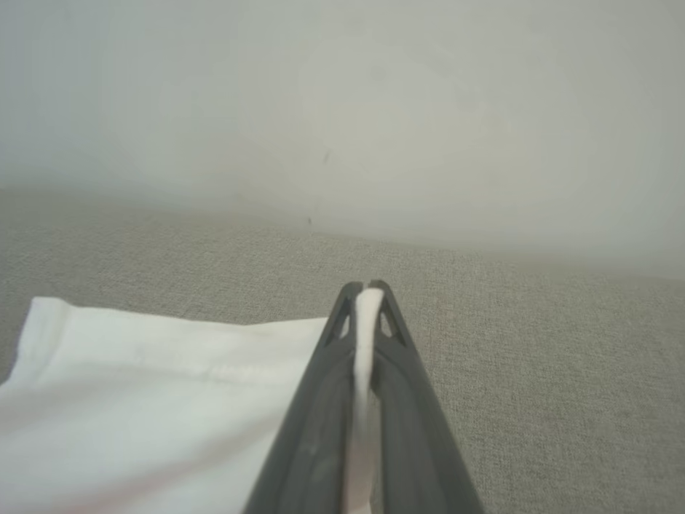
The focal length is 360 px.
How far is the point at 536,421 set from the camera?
0.152 meters

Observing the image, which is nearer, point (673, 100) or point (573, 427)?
point (573, 427)

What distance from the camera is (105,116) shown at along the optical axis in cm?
48.0

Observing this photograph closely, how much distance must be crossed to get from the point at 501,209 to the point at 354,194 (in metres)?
0.174

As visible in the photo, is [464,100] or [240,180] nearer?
[464,100]

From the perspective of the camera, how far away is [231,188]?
1.606ft

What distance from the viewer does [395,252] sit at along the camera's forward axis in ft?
0.886

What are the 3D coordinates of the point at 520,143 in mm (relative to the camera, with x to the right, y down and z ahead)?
(181, -116, 356)

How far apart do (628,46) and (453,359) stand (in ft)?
1.038

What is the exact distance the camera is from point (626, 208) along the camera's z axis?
0.355m

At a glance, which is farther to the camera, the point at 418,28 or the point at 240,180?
the point at 240,180

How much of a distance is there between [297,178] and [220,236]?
0.594 feet

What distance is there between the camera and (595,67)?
30.4cm

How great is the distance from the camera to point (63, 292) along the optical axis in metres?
0.241

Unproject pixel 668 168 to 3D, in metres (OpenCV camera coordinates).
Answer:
(0.321, -0.089, 0.324)

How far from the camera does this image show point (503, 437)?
0.148m

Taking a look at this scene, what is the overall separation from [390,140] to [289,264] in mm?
209

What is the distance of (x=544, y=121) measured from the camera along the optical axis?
1.113 ft

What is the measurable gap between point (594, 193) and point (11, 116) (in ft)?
2.414

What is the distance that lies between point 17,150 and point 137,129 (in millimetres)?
221

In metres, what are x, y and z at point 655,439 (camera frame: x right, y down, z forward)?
(0.142, 0.083, 0.141)

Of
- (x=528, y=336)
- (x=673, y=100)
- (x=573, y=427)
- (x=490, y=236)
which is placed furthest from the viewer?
(x=490, y=236)

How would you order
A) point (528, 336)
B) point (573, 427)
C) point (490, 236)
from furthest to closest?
point (490, 236) → point (528, 336) → point (573, 427)
